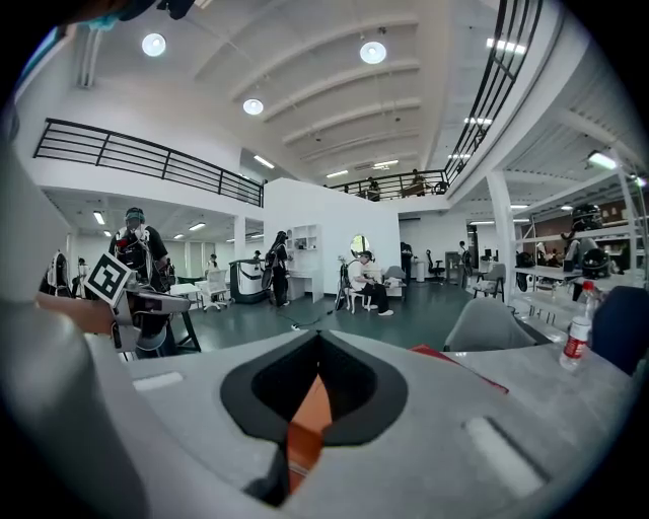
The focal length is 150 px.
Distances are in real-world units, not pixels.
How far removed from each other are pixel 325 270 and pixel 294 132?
19.004ft

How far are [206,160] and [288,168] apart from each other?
3633 millimetres

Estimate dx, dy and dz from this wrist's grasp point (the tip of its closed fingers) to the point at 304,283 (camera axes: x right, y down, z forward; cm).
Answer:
(-44.2, 72.4, 406.8)

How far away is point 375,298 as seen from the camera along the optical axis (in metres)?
2.799

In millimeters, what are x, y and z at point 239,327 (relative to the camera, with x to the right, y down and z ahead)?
(-1268, 1139, 2101)

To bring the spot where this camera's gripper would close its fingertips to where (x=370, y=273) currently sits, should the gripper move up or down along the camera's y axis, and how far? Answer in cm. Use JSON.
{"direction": "down", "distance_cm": 30.3}

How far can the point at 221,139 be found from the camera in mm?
3522

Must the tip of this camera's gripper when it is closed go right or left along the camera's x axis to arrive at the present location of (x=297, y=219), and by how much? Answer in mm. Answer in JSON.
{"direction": "left", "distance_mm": 630}

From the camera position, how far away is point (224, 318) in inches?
94.69

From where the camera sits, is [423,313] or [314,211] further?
[314,211]

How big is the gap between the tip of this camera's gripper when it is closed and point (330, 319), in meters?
2.520

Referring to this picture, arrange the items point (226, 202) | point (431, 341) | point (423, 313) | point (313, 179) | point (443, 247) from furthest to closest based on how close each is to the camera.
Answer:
point (313, 179)
point (443, 247)
point (226, 202)
point (423, 313)
point (431, 341)

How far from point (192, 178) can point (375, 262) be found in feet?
16.331

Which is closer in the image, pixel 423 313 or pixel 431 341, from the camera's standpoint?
pixel 431 341

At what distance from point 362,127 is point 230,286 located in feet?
23.602

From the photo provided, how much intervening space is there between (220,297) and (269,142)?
584.7 centimetres

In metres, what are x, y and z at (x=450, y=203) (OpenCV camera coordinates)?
(3.851, -1.547, 3.605)

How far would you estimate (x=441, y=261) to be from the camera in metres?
4.515

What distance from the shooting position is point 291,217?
4.178 meters

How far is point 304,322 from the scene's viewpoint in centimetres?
233.3

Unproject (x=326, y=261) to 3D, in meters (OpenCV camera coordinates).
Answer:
(0.128, 0.144, 3.830)

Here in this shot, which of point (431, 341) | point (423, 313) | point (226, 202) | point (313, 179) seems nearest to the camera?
point (431, 341)

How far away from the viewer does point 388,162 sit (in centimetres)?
646.4

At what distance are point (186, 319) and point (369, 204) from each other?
387.4 cm

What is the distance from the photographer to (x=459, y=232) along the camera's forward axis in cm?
421.9

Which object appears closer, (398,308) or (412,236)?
(398,308)

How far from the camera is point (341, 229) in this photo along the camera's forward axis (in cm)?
365.2
